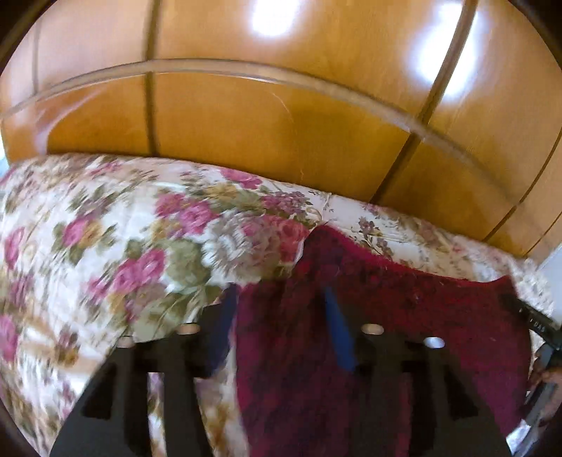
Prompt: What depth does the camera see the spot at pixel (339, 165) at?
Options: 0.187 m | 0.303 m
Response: 0.303 m

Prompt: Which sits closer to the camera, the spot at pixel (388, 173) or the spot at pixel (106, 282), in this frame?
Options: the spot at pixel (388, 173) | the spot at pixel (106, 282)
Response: the spot at pixel (106, 282)

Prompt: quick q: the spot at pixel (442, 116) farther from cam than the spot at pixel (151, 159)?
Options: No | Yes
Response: No

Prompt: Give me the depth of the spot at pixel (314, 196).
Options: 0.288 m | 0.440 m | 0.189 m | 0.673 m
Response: 0.288 m

